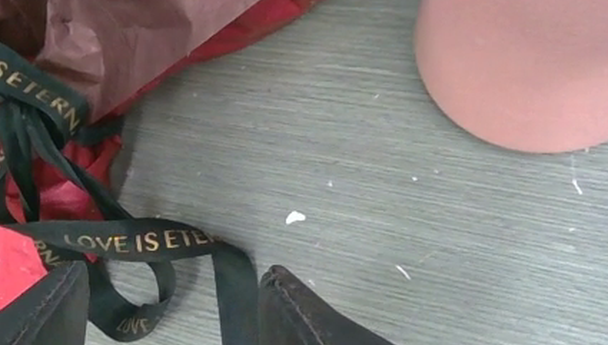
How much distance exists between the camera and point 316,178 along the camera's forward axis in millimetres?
358

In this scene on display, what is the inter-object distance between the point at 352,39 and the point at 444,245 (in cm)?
12.6

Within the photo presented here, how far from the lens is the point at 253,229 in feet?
1.172

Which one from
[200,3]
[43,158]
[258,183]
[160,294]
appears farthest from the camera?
[258,183]

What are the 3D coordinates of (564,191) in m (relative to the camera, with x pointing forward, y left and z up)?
(0.342, -0.128, -0.010)

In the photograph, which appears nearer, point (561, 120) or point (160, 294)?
point (561, 120)

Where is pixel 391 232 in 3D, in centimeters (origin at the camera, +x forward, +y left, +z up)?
(34.8, -4.5, -3.3)

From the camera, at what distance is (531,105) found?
27.2cm

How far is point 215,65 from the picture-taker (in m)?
0.378

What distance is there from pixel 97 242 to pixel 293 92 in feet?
0.471

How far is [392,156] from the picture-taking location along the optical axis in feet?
1.166

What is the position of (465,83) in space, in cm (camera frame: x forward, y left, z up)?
(29.0, -6.8, 3.8)

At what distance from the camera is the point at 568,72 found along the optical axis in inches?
9.33

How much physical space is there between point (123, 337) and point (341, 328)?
0.266 meters

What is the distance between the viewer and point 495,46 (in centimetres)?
24.4

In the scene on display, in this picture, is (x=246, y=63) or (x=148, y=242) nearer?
(x=148, y=242)

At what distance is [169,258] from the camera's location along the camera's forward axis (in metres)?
0.314

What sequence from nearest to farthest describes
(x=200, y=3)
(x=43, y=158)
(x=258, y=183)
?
(x=200, y=3), (x=43, y=158), (x=258, y=183)

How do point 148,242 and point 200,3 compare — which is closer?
point 200,3

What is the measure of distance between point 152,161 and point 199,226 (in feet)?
0.169

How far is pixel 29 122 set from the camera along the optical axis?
11.36 inches

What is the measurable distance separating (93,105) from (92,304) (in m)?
0.119

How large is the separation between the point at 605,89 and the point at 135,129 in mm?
247
